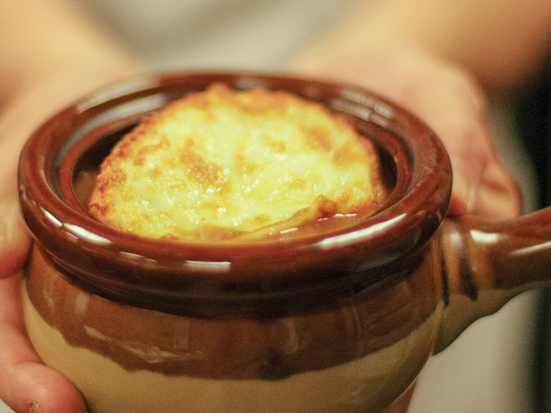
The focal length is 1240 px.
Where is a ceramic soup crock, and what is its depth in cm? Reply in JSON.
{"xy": [295, 293], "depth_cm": 31.6}
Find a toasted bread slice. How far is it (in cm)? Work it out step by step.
Pixel: (236, 167)
Edge pixels: (96, 183), (375, 154)
Apparent size = sqrt((375 - 96)**2 + (183 - 154)**2) = 281 px
Physical size ~ 8.3 cm
Distance from the camera = focal length * physical size / apparent size = 1240 * 8.3 / 281 = 36.6 cm
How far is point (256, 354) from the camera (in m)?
0.319
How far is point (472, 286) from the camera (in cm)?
35.0
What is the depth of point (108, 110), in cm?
39.9
